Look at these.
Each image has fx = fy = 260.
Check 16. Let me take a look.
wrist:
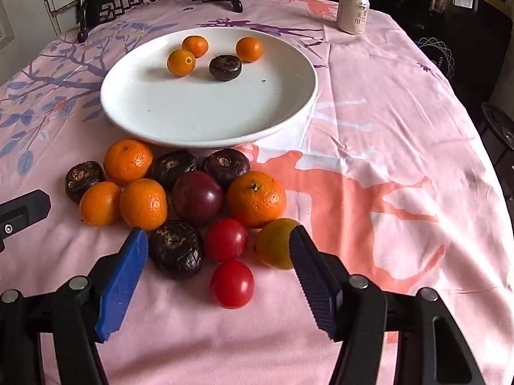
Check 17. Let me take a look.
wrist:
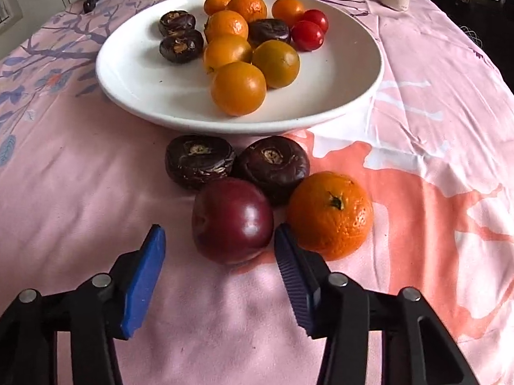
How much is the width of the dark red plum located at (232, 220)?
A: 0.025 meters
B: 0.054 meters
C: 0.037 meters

C

